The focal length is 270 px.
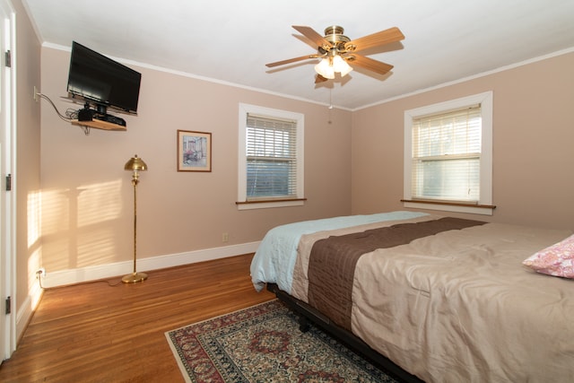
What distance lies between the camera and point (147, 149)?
10.5ft

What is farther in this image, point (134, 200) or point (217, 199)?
point (217, 199)

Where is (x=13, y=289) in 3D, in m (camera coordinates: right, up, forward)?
(-1.78, -0.64, 1.75)

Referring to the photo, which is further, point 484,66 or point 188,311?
point 484,66

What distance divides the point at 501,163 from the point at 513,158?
0.41 feet

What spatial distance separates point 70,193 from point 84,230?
0.42 meters

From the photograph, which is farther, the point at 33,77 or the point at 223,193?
the point at 223,193

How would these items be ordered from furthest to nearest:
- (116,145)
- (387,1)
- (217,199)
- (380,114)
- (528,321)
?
(380,114) > (217,199) > (116,145) > (387,1) > (528,321)

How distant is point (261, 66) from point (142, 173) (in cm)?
191

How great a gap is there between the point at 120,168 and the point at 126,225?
665mm

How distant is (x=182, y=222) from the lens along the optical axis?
3.47 metres

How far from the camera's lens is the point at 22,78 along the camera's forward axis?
206 cm

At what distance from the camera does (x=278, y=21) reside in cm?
231

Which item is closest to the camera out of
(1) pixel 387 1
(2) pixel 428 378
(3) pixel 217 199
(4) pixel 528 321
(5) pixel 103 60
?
(4) pixel 528 321

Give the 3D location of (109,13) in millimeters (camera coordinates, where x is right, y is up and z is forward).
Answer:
(-1471, 1475, 2230)

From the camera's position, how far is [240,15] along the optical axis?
7.33ft

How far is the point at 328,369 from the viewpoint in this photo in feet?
5.16

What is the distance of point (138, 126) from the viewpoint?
3.14 m

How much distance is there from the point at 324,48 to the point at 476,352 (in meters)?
2.08

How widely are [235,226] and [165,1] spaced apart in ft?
8.81

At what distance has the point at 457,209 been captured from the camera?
364cm

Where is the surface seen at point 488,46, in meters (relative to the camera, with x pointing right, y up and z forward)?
(2.03, 1.47, 2.71)

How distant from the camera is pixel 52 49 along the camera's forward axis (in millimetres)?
2699
